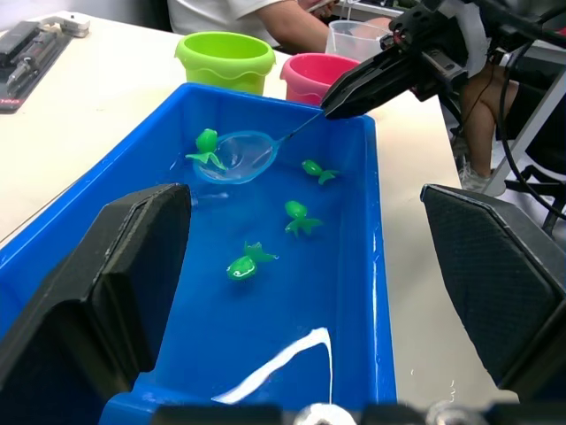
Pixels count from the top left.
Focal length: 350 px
**Please estimate how far point (522, 227) lies from point (214, 82). I need it in inches.**
About 14.2 inches

**Please estimate how far point (283, 317) lies from point (342, 207). I need it in inches.**
About 5.1 inches

**Please estimate how far point (128, 308) lies from point (516, 216). I need it in inches.**
About 3.0 inches

